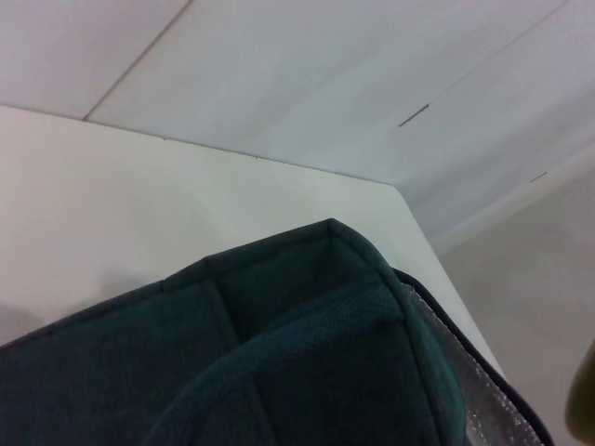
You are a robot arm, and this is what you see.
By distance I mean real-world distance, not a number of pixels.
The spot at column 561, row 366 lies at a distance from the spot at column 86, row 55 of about 57 inches.
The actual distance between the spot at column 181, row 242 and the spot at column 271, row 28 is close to 7 inches.
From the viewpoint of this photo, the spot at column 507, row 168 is 42 inches away.
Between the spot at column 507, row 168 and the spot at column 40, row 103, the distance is 35 inches.
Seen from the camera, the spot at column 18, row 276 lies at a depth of 13 inches.
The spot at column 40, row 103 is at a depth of 15 inches.
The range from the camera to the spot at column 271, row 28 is 16 inches.
